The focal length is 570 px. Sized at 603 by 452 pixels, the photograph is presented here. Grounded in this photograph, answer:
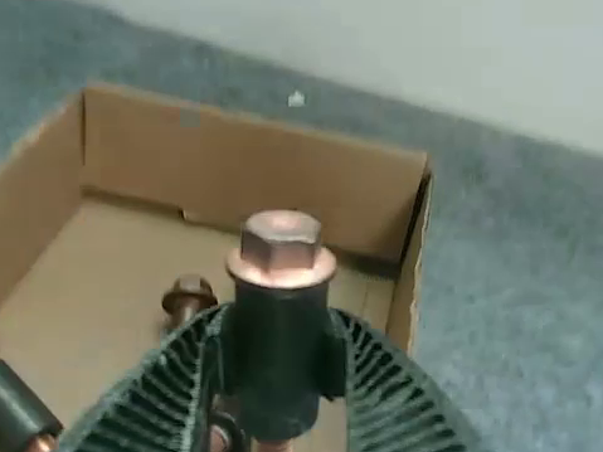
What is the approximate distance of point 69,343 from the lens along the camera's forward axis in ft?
0.701

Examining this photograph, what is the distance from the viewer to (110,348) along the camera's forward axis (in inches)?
8.41

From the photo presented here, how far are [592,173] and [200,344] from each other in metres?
0.281

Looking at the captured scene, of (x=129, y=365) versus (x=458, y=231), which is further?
(x=458, y=231)

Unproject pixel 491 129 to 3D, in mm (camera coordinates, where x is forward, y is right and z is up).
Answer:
(336, 114, 58)

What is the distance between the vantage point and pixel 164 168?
0.818ft

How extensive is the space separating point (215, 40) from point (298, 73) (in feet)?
0.210

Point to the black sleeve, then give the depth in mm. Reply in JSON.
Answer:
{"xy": [277, 373], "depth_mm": 105}

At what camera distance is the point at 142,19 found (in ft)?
1.279

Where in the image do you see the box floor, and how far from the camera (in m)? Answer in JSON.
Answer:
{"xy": [88, 285], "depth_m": 0.232}

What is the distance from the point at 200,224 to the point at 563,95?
0.213 metres

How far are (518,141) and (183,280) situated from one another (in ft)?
0.710

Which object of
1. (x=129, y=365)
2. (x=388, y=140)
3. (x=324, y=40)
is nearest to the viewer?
(x=129, y=365)

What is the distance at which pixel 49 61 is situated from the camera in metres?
0.346

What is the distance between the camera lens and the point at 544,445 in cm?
20.2

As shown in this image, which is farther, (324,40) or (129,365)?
(324,40)

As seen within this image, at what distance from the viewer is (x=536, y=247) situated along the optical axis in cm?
26.9

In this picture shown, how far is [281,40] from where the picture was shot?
1.184 ft

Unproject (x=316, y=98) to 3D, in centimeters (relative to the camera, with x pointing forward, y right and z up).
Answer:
(34.1, 0.9, 7.7)
